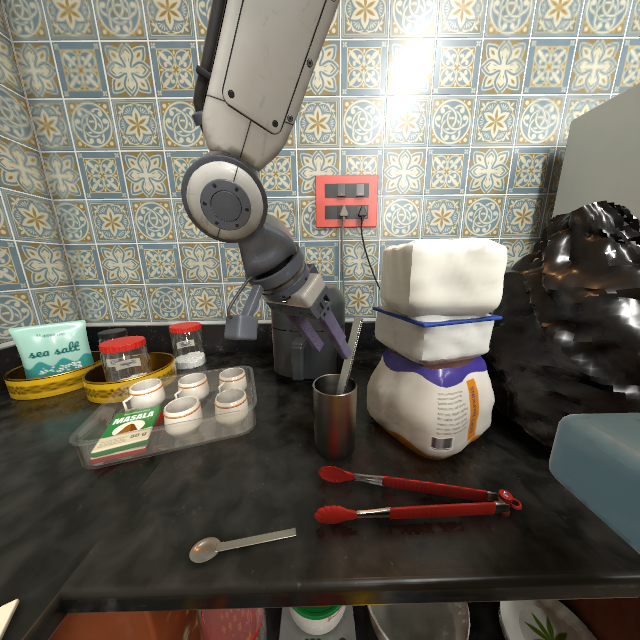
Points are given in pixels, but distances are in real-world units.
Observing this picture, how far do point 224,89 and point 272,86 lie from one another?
0.03m

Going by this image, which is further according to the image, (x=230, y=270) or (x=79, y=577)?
(x=230, y=270)

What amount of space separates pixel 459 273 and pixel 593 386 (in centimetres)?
25.2

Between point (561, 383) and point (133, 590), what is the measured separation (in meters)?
0.64

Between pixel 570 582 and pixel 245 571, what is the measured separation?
1.183ft

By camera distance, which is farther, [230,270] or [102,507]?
[230,270]

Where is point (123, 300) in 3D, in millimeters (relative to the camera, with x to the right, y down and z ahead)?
(-766, -76, 911)

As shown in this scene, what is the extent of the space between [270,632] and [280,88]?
0.85 meters

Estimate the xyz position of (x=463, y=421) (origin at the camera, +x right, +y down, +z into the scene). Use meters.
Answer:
(0.239, 0.169, 0.390)

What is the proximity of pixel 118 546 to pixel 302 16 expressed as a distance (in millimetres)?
549

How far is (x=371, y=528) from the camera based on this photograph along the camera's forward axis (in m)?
0.31

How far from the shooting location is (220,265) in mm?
886

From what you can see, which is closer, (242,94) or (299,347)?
(242,94)

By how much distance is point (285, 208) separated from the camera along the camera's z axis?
843 millimetres

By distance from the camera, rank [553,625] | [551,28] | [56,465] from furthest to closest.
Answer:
1. [551,28]
2. [553,625]
3. [56,465]

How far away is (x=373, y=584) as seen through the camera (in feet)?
0.84

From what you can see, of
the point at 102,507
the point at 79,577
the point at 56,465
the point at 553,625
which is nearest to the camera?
the point at 79,577

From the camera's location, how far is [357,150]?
0.80 m

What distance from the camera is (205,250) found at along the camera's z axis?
87.3 cm

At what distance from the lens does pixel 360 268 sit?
89.5 centimetres

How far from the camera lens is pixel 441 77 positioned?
75.9cm

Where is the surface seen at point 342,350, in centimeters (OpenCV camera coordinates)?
(3.3, 4.4, 34.0)

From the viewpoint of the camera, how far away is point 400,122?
78.6 cm
